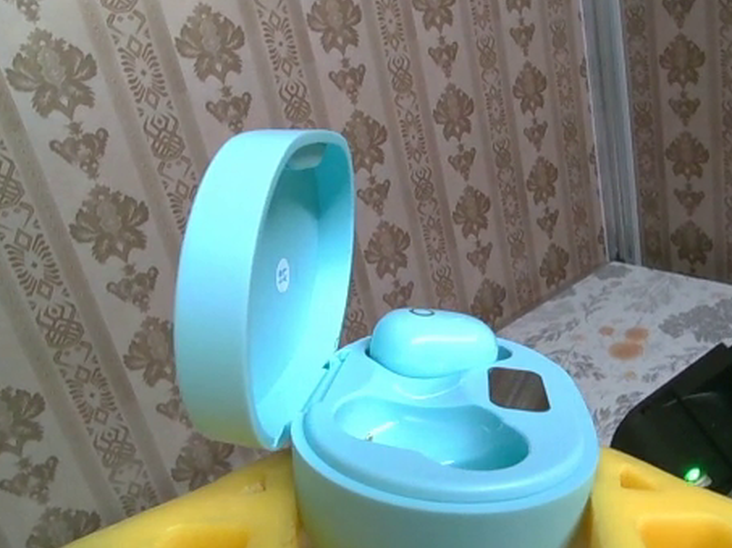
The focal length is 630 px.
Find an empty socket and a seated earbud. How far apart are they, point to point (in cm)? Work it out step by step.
Empty socket: pixel (417, 435), depth ≈ 8.5 cm
Seated earbud: pixel (430, 340), depth ≈ 9.7 cm
Offset across the image ≈ 1.1 cm
Depth offset = 9.7 − 8.5 = 1.2 cm
Total distance = √(offset across the image² + depth offset²) = √(1.1² + 1.2²) = 1.6 cm
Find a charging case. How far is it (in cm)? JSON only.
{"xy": [441, 488], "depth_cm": 6.5}
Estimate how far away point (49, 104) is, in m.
0.53
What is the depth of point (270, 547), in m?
0.07
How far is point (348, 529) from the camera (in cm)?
6.9
